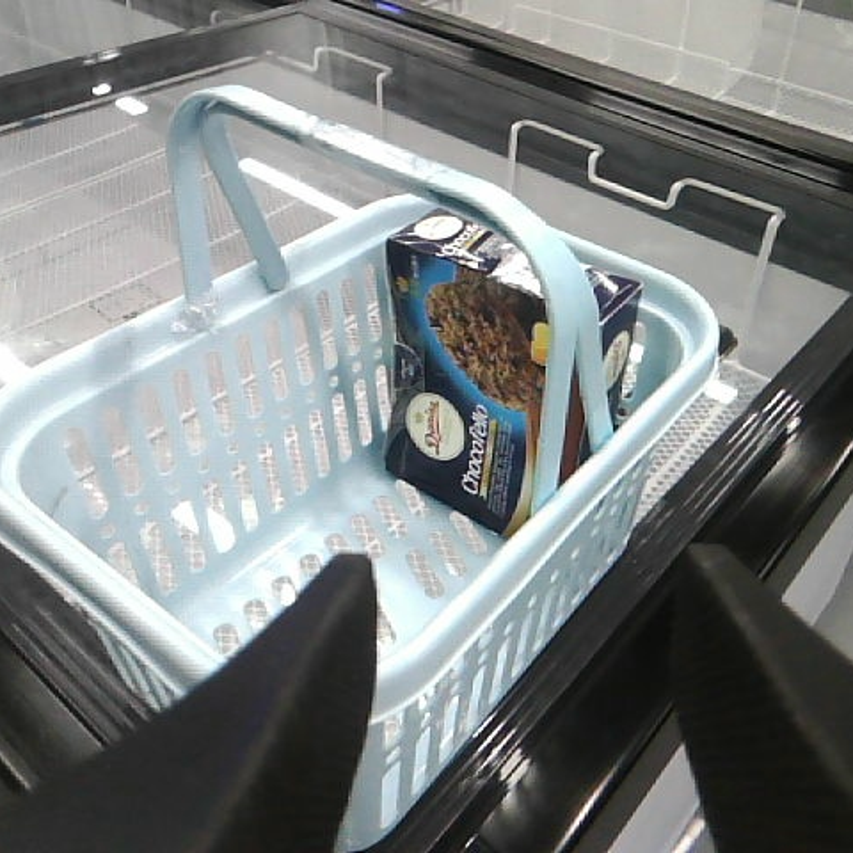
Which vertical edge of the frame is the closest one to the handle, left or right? Left
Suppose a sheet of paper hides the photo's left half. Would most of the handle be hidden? Yes
